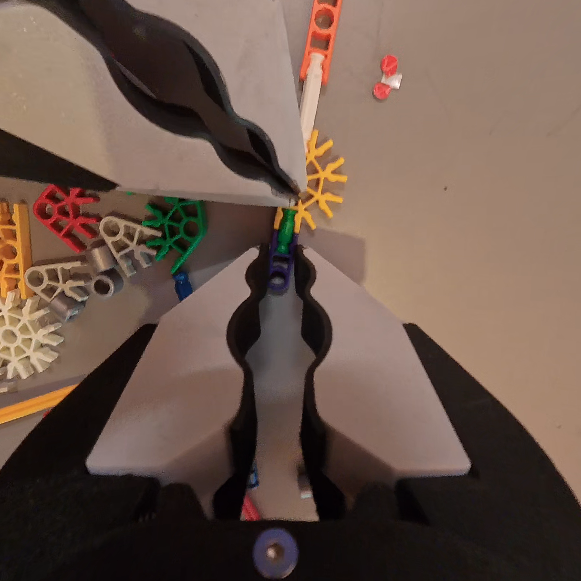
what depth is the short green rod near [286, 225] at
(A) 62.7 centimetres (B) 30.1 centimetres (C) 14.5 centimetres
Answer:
C
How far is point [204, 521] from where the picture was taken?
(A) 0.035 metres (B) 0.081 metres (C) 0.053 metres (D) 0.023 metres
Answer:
C
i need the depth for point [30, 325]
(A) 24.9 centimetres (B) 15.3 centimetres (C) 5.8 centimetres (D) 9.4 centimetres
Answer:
B
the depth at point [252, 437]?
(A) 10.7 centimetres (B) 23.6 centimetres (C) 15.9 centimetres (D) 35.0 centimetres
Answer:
C
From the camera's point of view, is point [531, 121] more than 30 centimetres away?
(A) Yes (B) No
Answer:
B
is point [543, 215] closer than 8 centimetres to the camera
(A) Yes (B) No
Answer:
B
